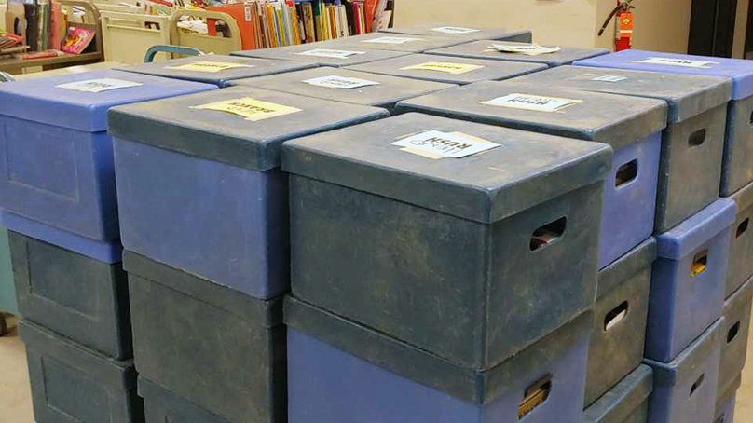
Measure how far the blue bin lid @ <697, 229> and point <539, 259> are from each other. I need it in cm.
Estimated: 68.7 centimetres.
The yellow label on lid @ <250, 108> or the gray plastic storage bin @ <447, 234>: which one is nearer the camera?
The gray plastic storage bin, by the look of it.
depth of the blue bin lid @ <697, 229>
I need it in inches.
Estimated at 95.6 inches.
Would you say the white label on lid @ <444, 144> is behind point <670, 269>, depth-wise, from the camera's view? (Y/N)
N.
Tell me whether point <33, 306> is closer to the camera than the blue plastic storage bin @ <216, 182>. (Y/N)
N.
